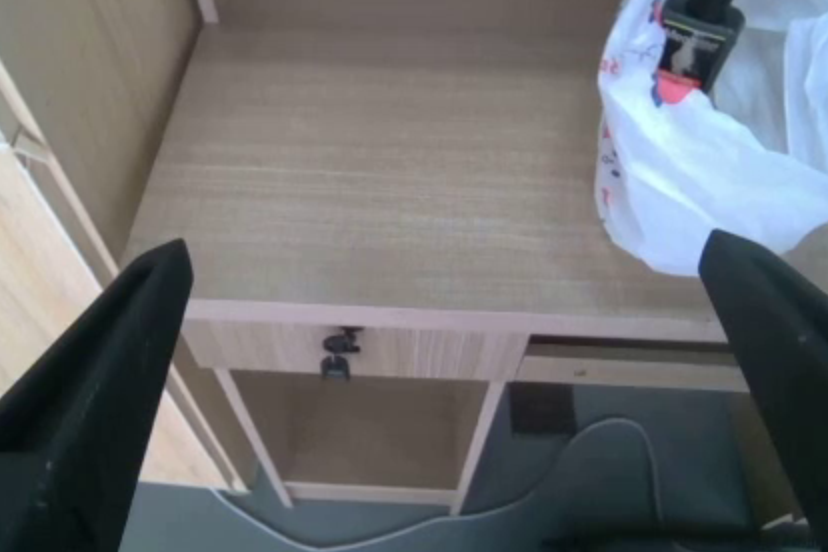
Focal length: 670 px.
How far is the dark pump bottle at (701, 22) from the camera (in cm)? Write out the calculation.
True size ≈ 6.0 cm
Opposite edges: (665, 6), (736, 38)
Apparent size = √((736 - 665)² + (38 - 6)²) = 78 px
Depth = focal length × true size / apparent size = 670 × 6.0 / 78 = 51.5 cm
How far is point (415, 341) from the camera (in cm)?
55.0
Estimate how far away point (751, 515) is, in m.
1.107
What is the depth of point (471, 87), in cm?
62.6
